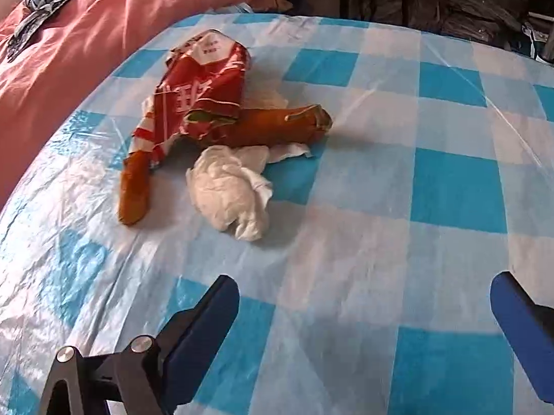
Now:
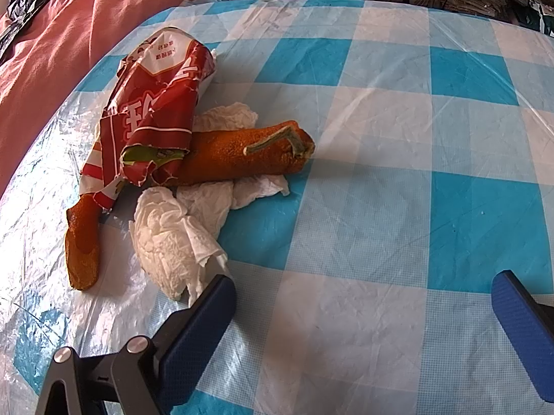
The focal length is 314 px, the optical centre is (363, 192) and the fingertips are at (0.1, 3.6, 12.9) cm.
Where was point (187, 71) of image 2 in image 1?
[236, 63]
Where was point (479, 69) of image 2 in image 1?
[458, 79]
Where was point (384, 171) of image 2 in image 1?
[380, 145]
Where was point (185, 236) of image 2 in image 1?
[245, 178]
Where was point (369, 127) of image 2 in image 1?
[371, 115]
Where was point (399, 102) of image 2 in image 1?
[394, 100]
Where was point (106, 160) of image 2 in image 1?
[158, 126]
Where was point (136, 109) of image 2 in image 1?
[187, 90]
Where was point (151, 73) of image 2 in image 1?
[199, 64]
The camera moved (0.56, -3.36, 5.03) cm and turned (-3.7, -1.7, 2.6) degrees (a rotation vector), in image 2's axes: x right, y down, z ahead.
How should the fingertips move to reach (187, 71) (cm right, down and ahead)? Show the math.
Same point in image 1: (236, 63)
Lens distortion: too large to triangulate
Depth ≈ 13.8 cm
Right of the camera ≈ -9.3 cm
Down from the camera ≈ -6.4 cm
Offset = (right, down, depth) − fingertips = (-9.3, -6.4, 13.8) − (0.1, 3.6, 12.9) = (-9.4, -10.0, 0.9) cm
Between the fingers? no
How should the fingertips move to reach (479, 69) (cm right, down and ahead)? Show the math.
Same point in image 1: (458, 79)
Lens distortion: noticeable, but triangulation still works here
With the camera's turn undone = (458, 79) rotated by (3.7, 1.7, -2.6) degrees = (465, 50)
Disparity in y = 50 − 69 = -19 px
Pixels from centre = 50 − 192 = -142 px
Depth = (focal length × move down − pixels from centre × move ahead) / disparity = (314 × (-3.36) − (-142) × 5.03) / (-19) = (-1055.04 − (-714.26)) / (-19) = -340.78 / (-19) = 17.9 cm
Right of the camera ≈ 7.4 cm
Down from the camera ≈ -7.9 cm
Offset = (right, down, depth) − fingertips = (7.4, -7.9, 17.9) − (0.1, 3.6, 12.9) = (7.3, -11.5, 5.0) cm
Between the fingers? no
